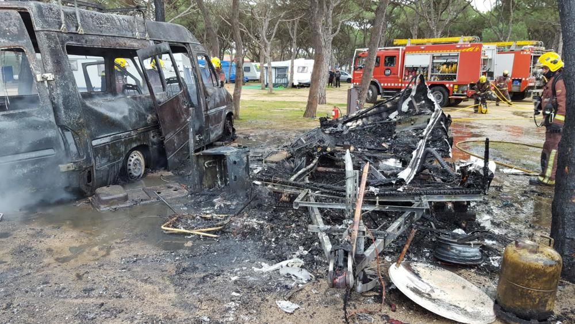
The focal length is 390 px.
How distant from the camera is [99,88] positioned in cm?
634

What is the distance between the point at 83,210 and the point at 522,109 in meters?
17.5

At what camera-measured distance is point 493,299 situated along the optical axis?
3.10 m

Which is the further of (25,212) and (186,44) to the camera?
(186,44)

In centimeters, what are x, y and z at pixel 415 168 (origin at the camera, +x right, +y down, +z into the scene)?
(148, 7, 447)

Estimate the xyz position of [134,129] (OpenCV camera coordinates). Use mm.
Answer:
(-2370, -500, 6016)

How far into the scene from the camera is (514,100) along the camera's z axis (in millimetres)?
20891

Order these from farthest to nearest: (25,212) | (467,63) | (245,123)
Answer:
(467,63)
(245,123)
(25,212)

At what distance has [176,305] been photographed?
10.0ft

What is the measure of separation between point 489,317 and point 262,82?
1050 inches

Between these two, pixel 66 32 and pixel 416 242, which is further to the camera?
pixel 66 32

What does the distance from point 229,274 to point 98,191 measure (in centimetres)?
269

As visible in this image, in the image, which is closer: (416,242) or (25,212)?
(416,242)

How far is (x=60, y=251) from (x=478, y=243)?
408 cm

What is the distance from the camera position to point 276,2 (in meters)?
24.0

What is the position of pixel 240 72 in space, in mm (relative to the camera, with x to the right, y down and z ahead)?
(-1553, -2919, 12688)

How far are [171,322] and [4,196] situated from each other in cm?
332

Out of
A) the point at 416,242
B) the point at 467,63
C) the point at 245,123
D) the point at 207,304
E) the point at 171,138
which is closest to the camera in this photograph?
the point at 207,304

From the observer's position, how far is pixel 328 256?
297 centimetres

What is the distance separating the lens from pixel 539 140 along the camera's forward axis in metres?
10.0

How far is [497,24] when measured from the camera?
2694 cm

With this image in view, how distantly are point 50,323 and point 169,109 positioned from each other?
3981 millimetres

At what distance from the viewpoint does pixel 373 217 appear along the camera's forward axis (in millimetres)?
4668
